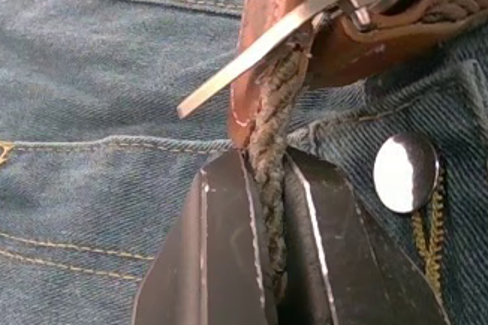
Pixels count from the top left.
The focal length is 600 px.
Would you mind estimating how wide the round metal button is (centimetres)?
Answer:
~1.2cm
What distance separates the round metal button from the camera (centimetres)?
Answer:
~11.2cm
